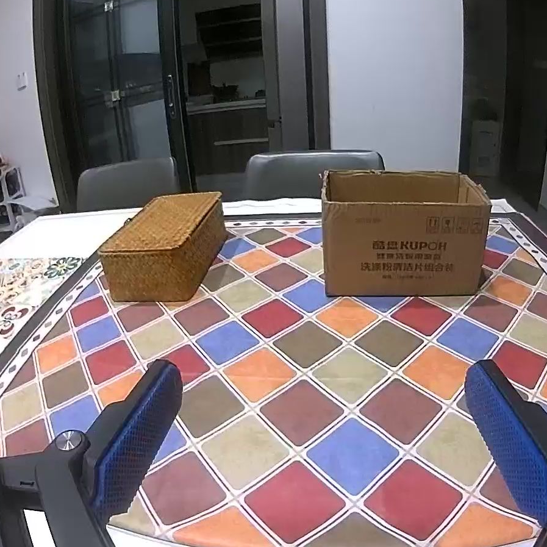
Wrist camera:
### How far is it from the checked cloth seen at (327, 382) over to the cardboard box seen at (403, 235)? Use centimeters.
Approximately 21.7 centimeters.

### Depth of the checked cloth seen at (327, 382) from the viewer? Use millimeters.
Depth: 407 millimeters.

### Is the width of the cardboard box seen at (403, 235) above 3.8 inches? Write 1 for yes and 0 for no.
1

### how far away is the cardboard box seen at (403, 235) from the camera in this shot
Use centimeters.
It's about 49.4 centimeters away.

